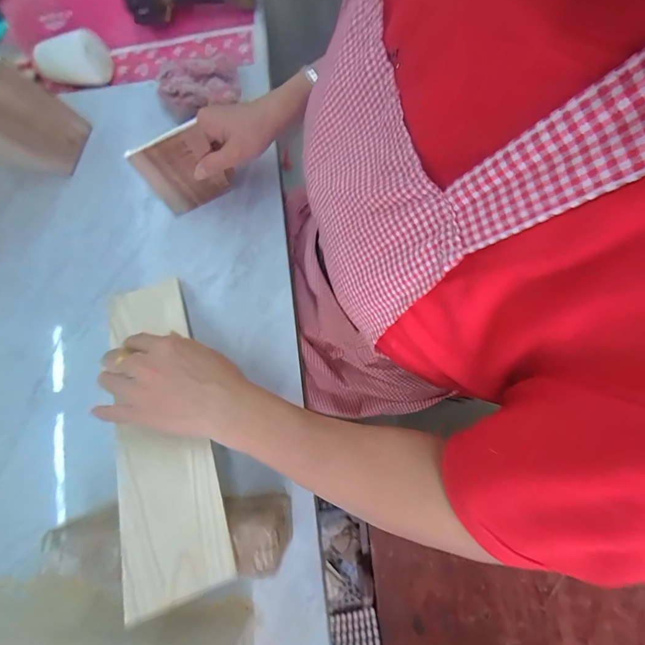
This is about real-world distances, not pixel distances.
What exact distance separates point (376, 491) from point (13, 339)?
47.8 cm

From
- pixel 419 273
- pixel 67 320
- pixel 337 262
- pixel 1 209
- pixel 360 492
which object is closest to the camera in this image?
pixel 419 273

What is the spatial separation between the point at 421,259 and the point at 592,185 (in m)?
0.078

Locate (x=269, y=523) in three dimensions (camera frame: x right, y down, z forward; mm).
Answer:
(-47, 181, 307)

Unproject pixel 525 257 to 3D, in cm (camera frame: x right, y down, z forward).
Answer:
(8.2, -2.6, 14.0)

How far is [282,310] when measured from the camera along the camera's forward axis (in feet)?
1.441

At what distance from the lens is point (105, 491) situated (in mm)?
423

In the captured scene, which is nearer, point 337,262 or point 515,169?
point 515,169

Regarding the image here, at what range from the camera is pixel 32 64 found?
53.3cm

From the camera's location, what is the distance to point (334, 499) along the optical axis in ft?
0.863

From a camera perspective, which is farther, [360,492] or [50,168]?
[50,168]

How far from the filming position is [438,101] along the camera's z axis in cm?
15.9

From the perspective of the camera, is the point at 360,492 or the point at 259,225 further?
the point at 259,225

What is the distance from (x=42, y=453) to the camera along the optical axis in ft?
1.419

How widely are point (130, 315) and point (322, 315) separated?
239 millimetres

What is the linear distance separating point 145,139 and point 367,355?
45.7 cm

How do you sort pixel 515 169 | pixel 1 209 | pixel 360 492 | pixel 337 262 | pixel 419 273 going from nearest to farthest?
1. pixel 515 169
2. pixel 419 273
3. pixel 360 492
4. pixel 337 262
5. pixel 1 209

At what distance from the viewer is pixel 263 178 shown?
0.487 metres

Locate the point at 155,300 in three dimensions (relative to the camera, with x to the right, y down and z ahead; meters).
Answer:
(-0.211, -0.027, 0.437)

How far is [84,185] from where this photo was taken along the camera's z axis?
0.496 meters

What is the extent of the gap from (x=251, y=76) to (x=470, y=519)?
2.025 feet

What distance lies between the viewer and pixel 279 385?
421 mm

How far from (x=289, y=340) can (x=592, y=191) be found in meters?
0.352
